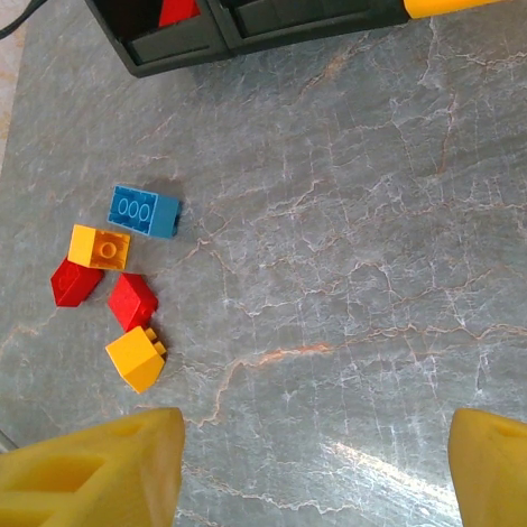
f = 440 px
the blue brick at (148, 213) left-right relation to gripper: Left.
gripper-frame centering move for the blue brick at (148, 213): Left: 12.5 centimeters, down: 3.5 centimeters.
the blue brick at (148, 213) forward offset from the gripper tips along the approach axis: 24.0 centimeters.
